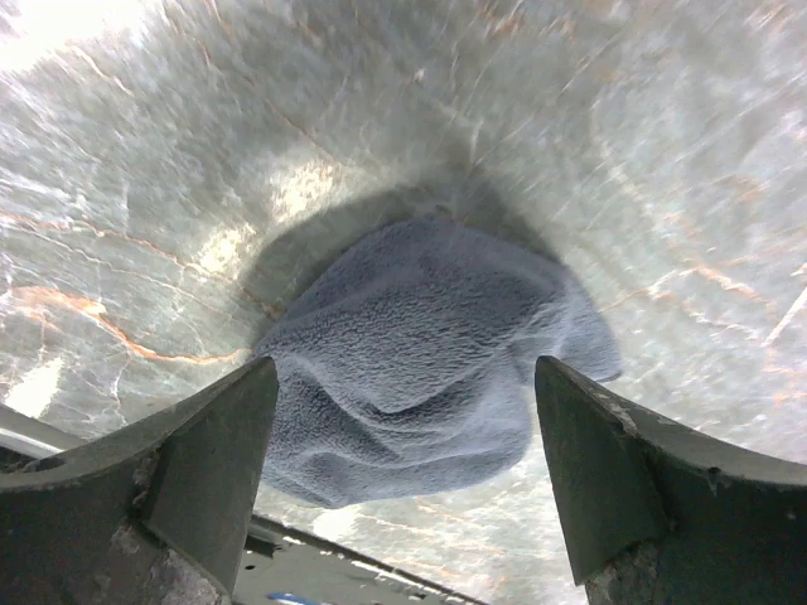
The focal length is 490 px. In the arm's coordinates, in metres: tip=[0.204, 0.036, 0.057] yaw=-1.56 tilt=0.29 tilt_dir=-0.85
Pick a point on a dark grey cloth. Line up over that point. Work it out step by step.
Dark grey cloth: at (430, 359)
Where the gripper would land: (393, 333)
Gap right in the picture ≈ 0.011 m
Gap up in the picture ≈ -0.009 m
Picture right, in the arm's axes = (cos(yaw), sin(yaw)) = (cos(-1.56), sin(-1.56)) = (0.011, -1.000)
Picture up, in the arm's axes = (-sin(yaw), cos(yaw)) = (1.000, 0.011)
Move = gap right × picture right + gap up × picture up = 0.011 × (0.011, -1.000) + (-0.009) × (1.000, 0.011) = (-0.009, -0.011) m
Target = tip + move = (0.204, 0.036) + (-0.009, -0.011) = (0.195, 0.025) m
Length of the move = √((-0.009)² + (-0.011)²) = 0.014 m
Lined up before moving (within 0.02 m)? 0.014 < 0.02, so yes
